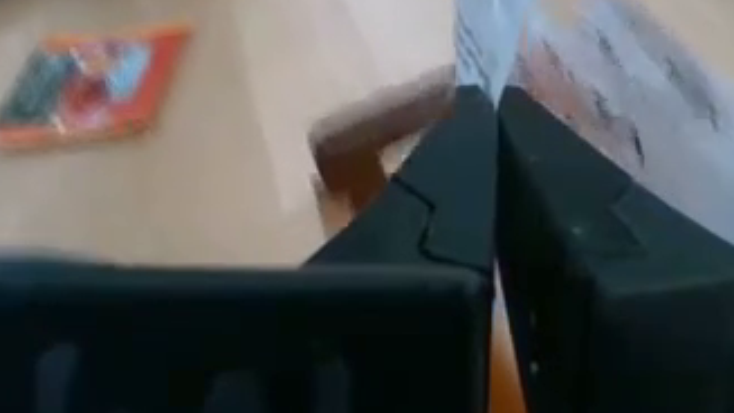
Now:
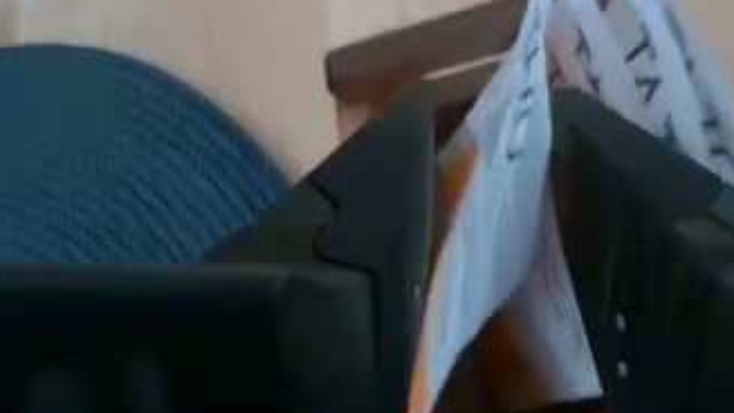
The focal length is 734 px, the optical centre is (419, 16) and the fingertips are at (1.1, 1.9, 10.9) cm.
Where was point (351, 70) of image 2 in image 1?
[338, 140]
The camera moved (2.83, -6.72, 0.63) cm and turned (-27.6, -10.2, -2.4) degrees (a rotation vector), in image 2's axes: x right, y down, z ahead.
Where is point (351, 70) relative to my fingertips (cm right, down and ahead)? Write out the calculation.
Same point in image 1: (338, 140)
Lens distortion: small
Corrected for the turn = (338, 140) rotated by (27.6, 10.2, 2.4) degrees = (474, -224)
Shift in y = -224 − 70 = -294 px
Pixels from centre = -224 − 16 = -240 px
Depth = (focal length × move down − pixels from centre × move ahead) / shift = (734 × (-6.72) − (-240) × 0.63) / (-294) = (-4932.48 − (-151.2)) / (-294) = -4781.28 / (-294) = 16.3 cm
Right of the camera = (x − centre x) × depth / focal length = (351 − 419) × 16.3 / 734 = -1.5 cm
Down from the camera = (y − centre y) × depth / focal length = (70 − 16) × 16.3 / 734 = 1.2 cm
From the fingertips = (right, down, depth) − fingertips = (-1.5, 1.2, 16.3) − (1.1, 1.9, 10.9) = (-2.6, -0.7, 5.4) cm
Is that point where the fingertips would close? no
